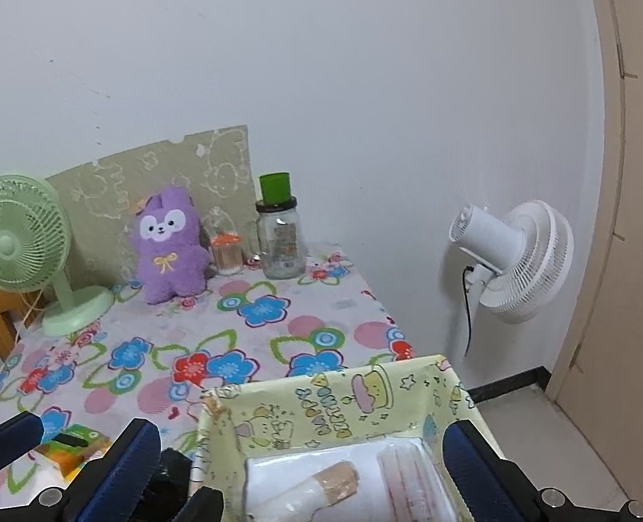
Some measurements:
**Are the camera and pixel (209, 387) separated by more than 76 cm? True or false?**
false

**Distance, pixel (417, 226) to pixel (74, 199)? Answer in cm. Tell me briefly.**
Approximately 78.1 cm.

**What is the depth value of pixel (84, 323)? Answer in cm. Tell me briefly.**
Roughly 54.4 cm.

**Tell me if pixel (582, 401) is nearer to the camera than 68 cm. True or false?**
false

